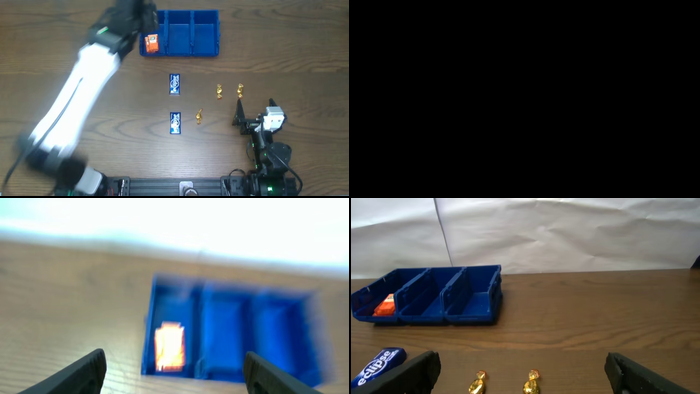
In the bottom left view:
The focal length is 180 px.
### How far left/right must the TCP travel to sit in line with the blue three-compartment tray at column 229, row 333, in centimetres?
12.1 centimetres to the right to line up with the blue three-compartment tray at column 229, row 333.

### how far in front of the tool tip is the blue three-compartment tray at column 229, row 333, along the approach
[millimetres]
The blue three-compartment tray at column 229, row 333: 272 millimetres.

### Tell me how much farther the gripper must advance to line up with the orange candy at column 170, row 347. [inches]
8.0 inches ahead.

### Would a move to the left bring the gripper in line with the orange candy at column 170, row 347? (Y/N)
Y

